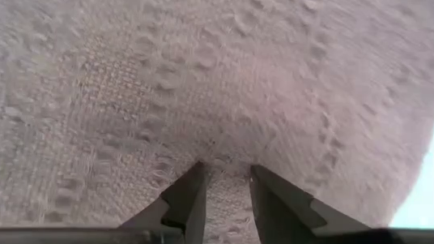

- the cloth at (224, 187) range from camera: 11 cm
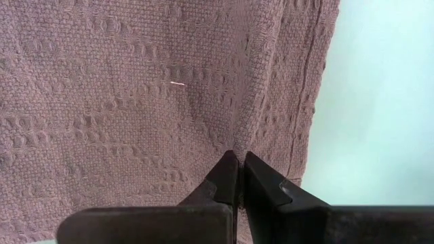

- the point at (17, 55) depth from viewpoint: 10 cm
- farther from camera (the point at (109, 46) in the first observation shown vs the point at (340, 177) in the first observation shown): the point at (340, 177) in the first observation shown
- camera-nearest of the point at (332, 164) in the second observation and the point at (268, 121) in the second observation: the point at (268, 121) in the second observation
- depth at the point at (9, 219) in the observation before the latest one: 9 cm
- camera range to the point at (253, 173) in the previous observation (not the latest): 10 cm
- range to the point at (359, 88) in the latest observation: 16 cm
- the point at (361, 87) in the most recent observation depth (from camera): 16 cm
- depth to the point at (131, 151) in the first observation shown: 10 cm
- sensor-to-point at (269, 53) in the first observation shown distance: 11 cm
